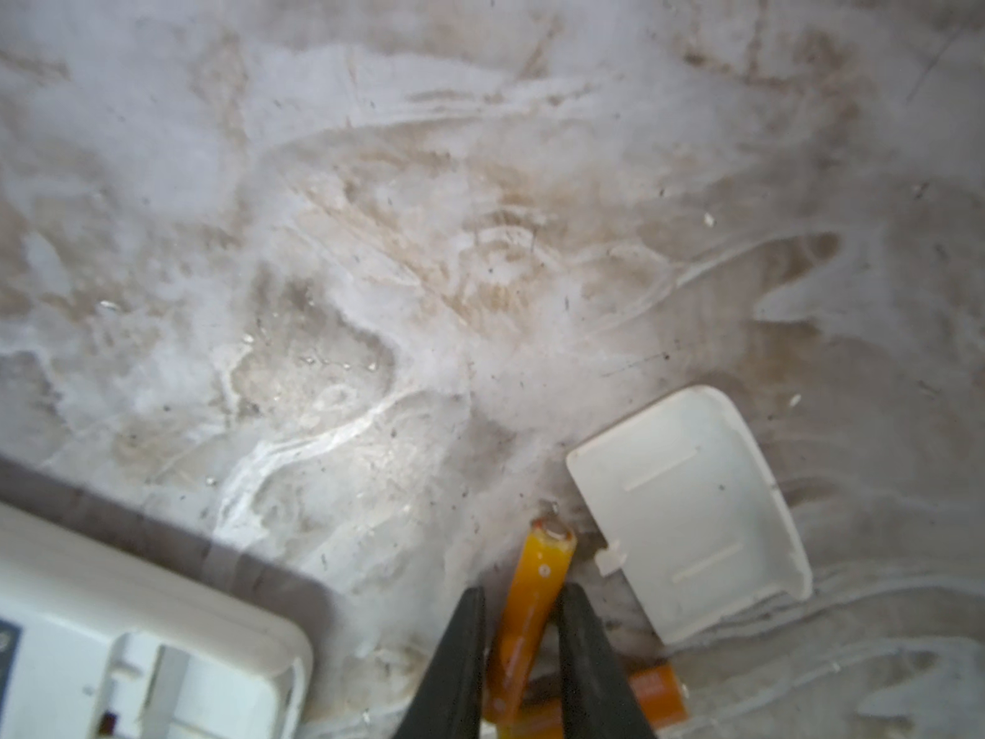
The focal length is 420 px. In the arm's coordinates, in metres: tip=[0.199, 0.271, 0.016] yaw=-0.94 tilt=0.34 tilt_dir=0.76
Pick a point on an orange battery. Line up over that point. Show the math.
Orange battery: at (539, 567)
Going straight down, the gripper lands at: (517, 608)
Offset right in the image ≈ 0.005 m
Offset up in the image ≈ 0.014 m
Image right, in the arm's axes = (cos(yaw), sin(yaw)) = (cos(-0.94), sin(-0.94)) = (0.590, -0.808)
Image up, in the arm's axes = (-sin(yaw), cos(yaw)) = (0.808, 0.590)
Move = offset right * image right + offset up * image up = 0.005 * (0.590, -0.808) + 0.014 * (0.808, 0.590) = (0.014, 0.004) m
New position = tip + move = (0.199, 0.271) + (0.014, 0.004) = (0.213, 0.275) m
Length of the move = sqrt(0.014^2 + 0.004^2) = 0.015 m
Lined up already (within 0.02 m)? 0.015 < 0.02, so yes
